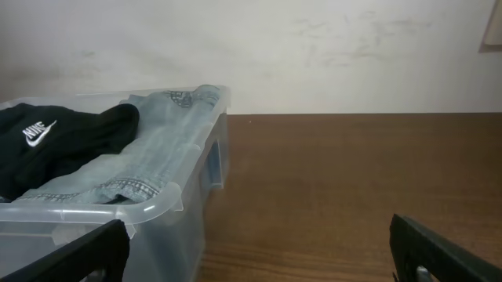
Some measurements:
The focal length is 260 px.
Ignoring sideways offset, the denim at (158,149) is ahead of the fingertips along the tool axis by 6.4 in.
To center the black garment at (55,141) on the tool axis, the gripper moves 8.6 in left and 1.9 in down.
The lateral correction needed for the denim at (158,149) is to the left.
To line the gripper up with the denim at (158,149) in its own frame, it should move 3.7 in left and 1.8 in down.
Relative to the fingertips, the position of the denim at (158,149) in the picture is higher.
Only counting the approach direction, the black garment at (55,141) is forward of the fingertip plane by 7.2 in.
